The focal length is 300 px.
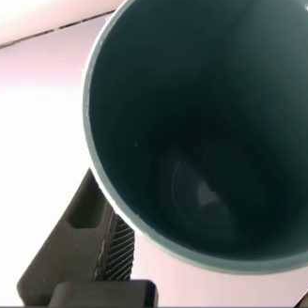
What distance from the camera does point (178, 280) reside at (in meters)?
0.30

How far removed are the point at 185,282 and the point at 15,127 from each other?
0.802 ft

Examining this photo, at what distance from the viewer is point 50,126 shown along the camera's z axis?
1.163 feet

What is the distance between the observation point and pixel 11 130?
353mm

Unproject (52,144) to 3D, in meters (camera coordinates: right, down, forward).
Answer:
(-0.108, -0.011, 0.349)

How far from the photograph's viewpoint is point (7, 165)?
343 millimetres

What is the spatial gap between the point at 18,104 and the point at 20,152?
57 mm

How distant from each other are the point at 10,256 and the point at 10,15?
0.25 meters

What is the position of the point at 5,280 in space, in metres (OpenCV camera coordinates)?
(-0.142, 0.122, 0.316)

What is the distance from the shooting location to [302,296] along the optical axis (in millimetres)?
297

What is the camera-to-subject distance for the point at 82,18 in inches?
15.06

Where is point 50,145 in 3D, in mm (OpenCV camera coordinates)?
(-111, -9, 349)

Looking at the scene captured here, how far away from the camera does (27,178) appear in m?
0.34

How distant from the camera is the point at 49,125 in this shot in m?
0.35

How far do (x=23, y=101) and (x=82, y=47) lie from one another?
9.4 cm

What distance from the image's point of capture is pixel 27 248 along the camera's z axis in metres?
0.32

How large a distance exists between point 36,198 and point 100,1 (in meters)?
0.24
